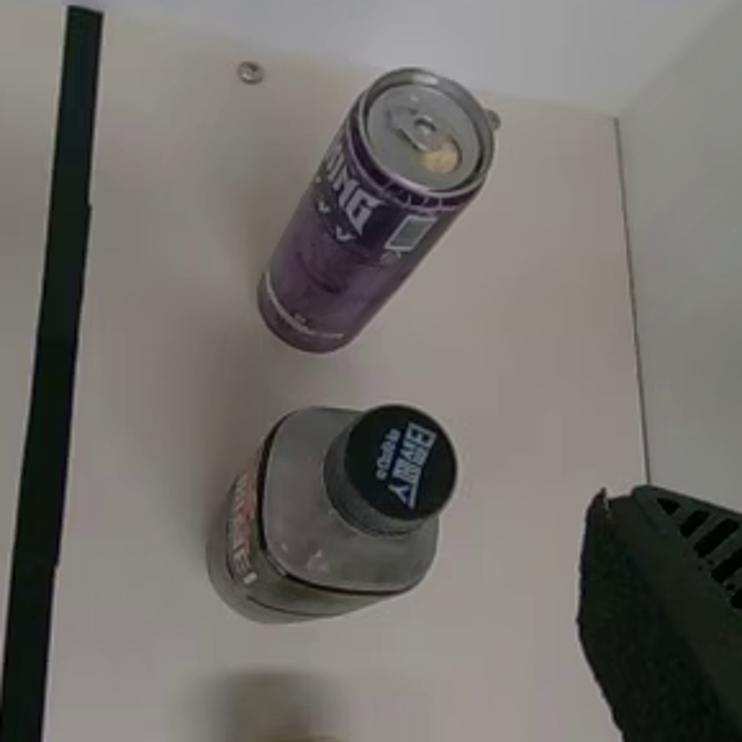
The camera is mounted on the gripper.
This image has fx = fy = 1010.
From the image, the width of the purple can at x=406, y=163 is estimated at 2.1 inches.
